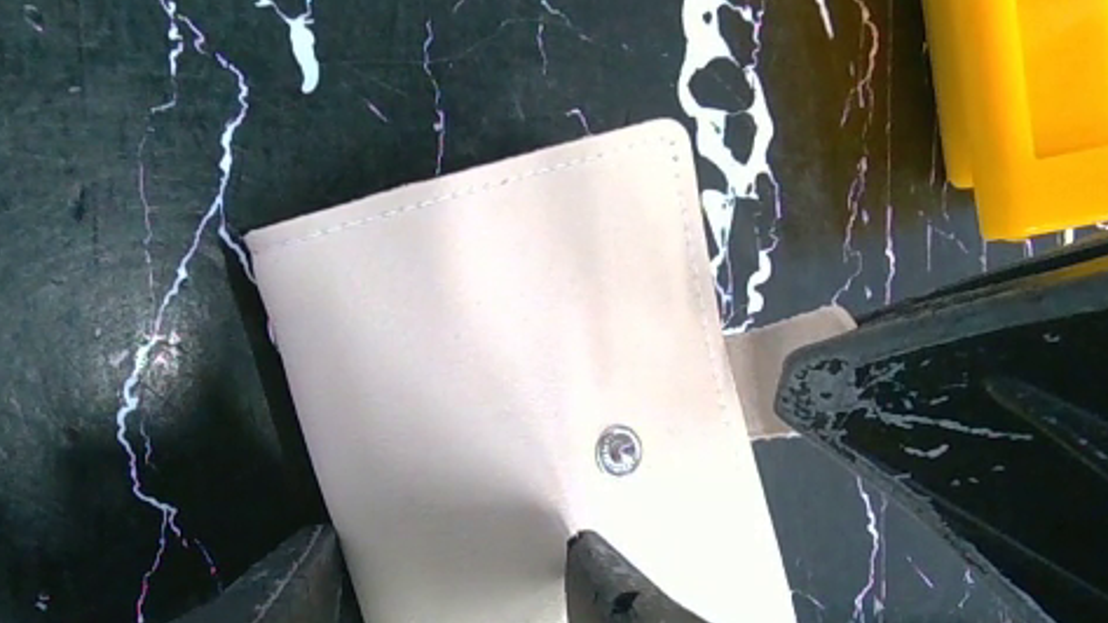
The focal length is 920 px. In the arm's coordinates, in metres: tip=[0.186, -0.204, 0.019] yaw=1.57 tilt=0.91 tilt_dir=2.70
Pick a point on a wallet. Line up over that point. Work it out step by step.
Wallet: at (502, 474)
Where the gripper would land: (446, 553)
Gap right in the picture ~ 0.006 m
Gap up in the picture ~ 0.013 m
Picture right, in the arm's axes = (cos(yaw), sin(yaw)) = (cos(1.57), sin(1.57)) = (0.001, 1.000)
Picture up, in the arm's axes = (-sin(yaw), cos(yaw)) = (-1.000, 0.001)
Move = gap right * picture right + gap up * picture up = 0.006 * (0.001, 1.000) + 0.013 * (-1.000, 0.001) = (-0.013, 0.006) m
New position = tip + move = (0.186, -0.204) + (-0.013, 0.006) = (0.173, -0.198) m
Distance to move = sqrt((-0.013)**2 + 0.006**2) = 0.014 m
Lined up before the move (within 0.02 m)? 0.014 < 0.02, so yes
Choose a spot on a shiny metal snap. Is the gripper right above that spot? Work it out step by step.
Shiny metal snap: at (617, 453)
Where the gripper would land: (446, 553)
Gap right in the picture ~ 0.026 m
Gap up in the picture ~ 0.016 m
Picture right, in the arm's axes = (cos(yaw), sin(yaw)) = (cos(1.57), sin(1.57)) = (0.001, 1.000)
Picture up, in the arm's axes = (-sin(yaw), cos(yaw)) = (-1.000, 0.001)
Move = gap right * picture right + gap up * picture up = 0.026 * (0.001, 1.000) + 0.016 * (-1.000, 0.001) = (-0.016, 0.026) m
New position = tip + move = (0.186, -0.204) + (-0.016, 0.026) = (0.170, -0.178) m
Distance to move = sqrt((-0.016)**2 + 0.026**2) = 0.031 m
Lined up (within 0.02 m)? 0.031 >= 0.02, so no
